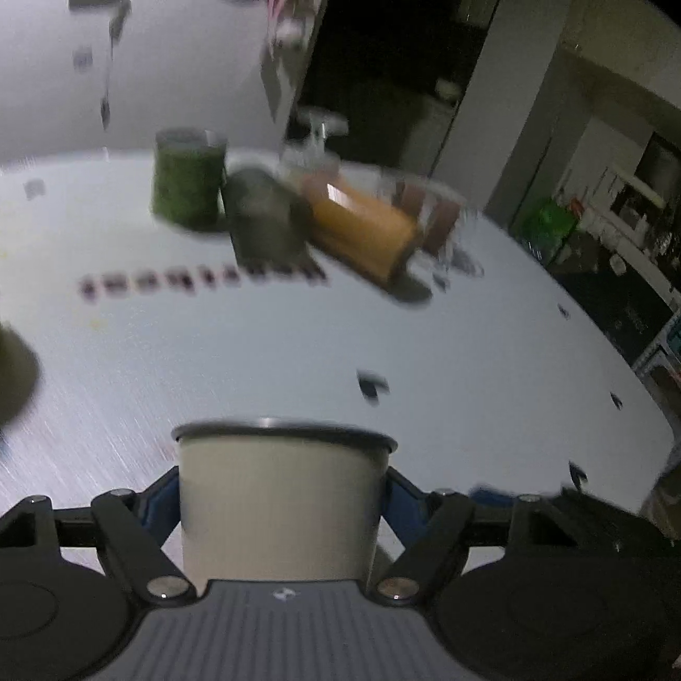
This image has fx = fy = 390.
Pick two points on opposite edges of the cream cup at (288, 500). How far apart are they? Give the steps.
True span ≈ 6.5 cm
Opposite edges: (179, 506), (382, 495)
Span in pixels = √((382 − 179)² + (506 − 495)²) = 203 px
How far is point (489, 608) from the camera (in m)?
0.05
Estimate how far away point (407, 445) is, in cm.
23.9
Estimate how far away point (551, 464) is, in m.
0.26
